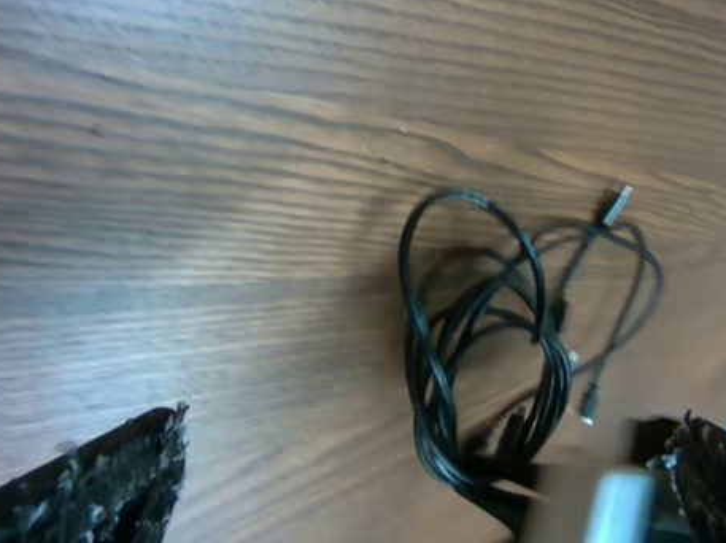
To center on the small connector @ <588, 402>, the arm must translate right.
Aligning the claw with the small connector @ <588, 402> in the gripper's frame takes 138 mm right and 252 mm down.
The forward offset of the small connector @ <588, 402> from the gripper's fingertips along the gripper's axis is 293 mm.
